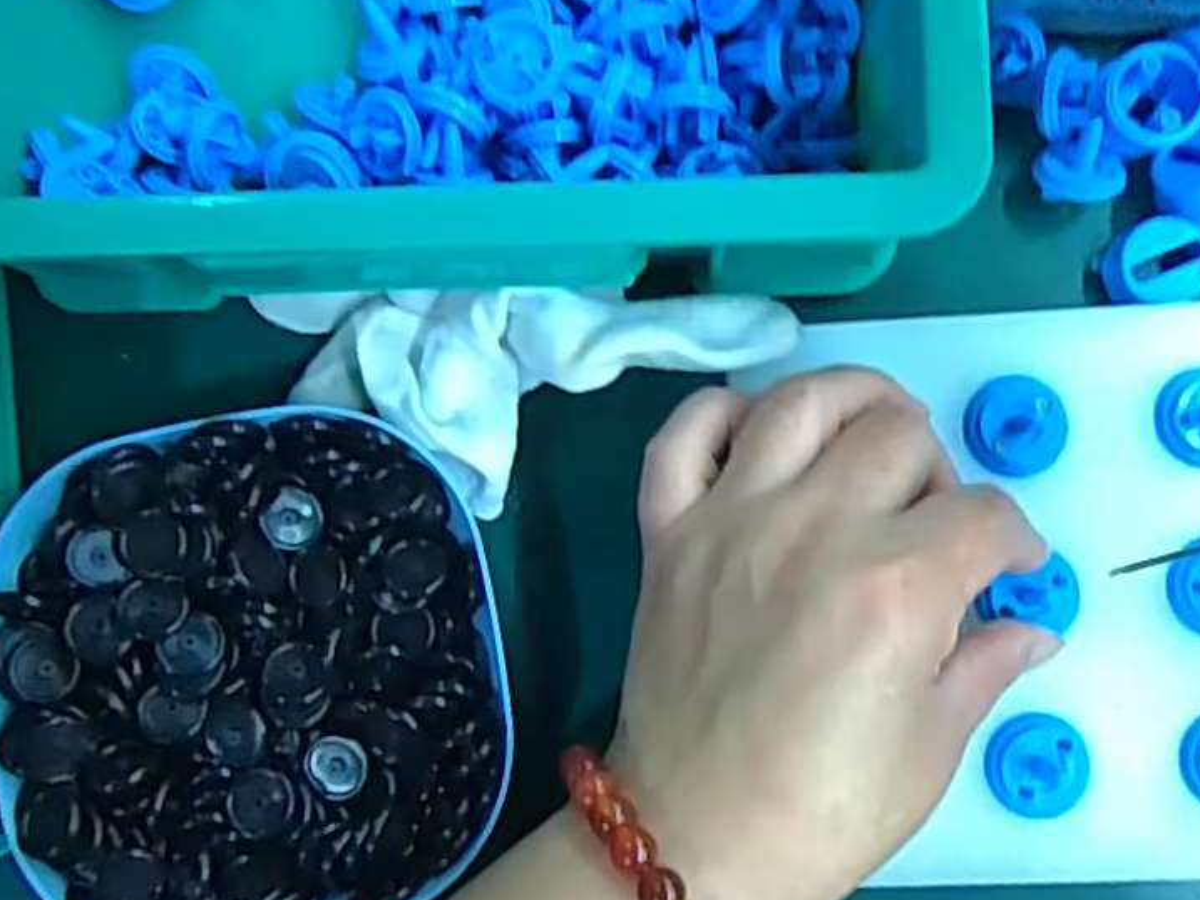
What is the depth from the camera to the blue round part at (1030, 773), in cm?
27.8
